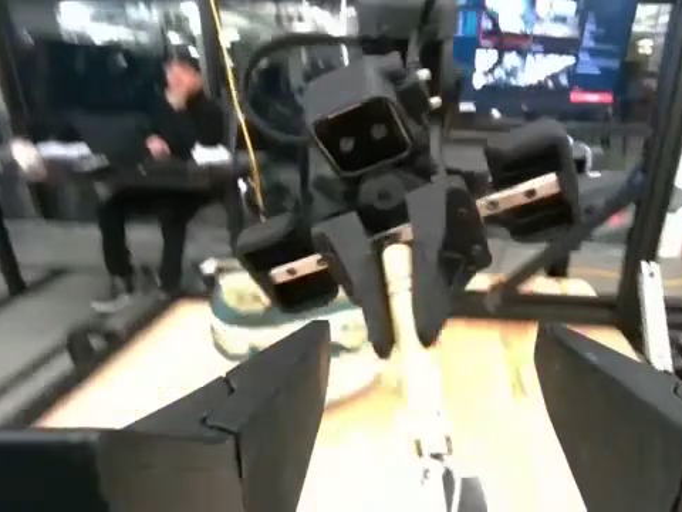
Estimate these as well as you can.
Can you estimate how far the point at (144, 344) is from the point at (667, 216) (m)? Answer in JSON. -> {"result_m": 0.767}
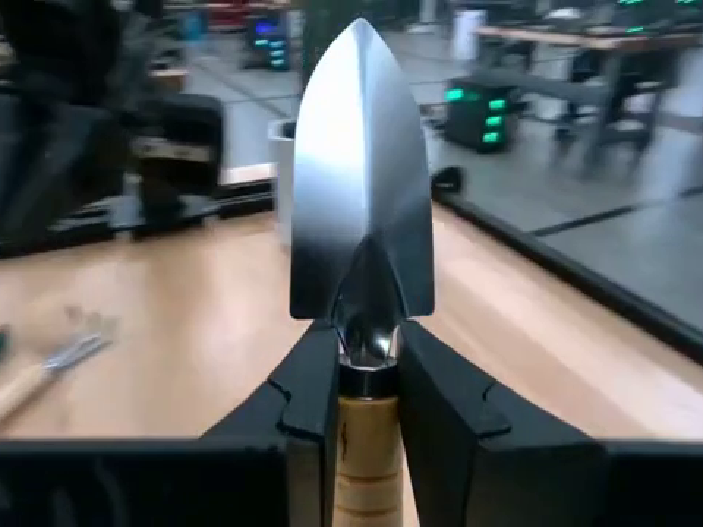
Can you estimate how far the point at (484, 24) is from the point at (700, 176) (m)? Answer in JSON. -> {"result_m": 1.829}
